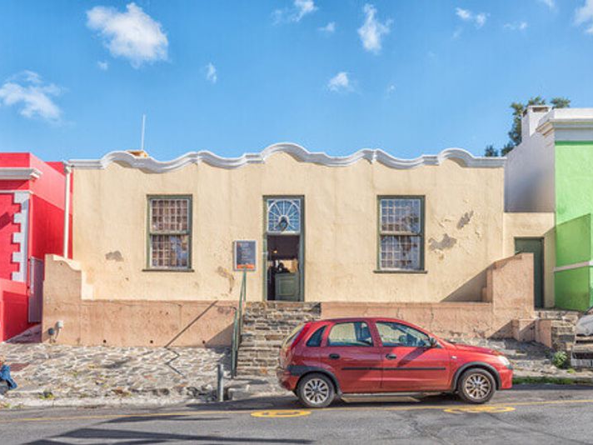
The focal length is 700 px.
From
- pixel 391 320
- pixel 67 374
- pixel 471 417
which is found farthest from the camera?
pixel 67 374

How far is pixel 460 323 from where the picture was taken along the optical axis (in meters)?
17.0

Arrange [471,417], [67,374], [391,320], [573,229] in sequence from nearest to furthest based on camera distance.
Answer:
1. [471,417]
2. [391,320]
3. [67,374]
4. [573,229]

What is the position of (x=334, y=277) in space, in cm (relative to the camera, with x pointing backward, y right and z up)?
(-1818, 99, -143)

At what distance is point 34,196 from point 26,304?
2.89m

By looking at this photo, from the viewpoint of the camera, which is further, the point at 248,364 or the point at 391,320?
the point at 248,364

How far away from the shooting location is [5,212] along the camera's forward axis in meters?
18.4

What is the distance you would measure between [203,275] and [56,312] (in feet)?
12.2

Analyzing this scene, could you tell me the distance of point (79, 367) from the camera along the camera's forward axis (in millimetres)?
14981

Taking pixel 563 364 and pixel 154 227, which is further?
pixel 154 227

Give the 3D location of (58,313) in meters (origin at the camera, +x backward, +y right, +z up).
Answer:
(-17.13, -5.83, -2.24)

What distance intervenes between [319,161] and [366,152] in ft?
4.11

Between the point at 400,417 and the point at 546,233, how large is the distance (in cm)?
1058

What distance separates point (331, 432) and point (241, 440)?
1.17m

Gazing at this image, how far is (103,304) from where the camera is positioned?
17162 mm

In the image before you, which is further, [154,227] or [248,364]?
[154,227]

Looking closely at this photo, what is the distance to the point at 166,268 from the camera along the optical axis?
18.3 metres

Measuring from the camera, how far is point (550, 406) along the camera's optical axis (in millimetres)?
10521

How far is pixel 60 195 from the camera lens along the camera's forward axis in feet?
68.6

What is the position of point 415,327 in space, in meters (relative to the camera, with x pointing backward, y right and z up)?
(-11.34, 1.94, -1.72)

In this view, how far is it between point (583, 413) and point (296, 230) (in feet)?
32.3

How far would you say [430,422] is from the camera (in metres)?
9.29

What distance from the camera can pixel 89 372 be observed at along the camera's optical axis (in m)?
14.6
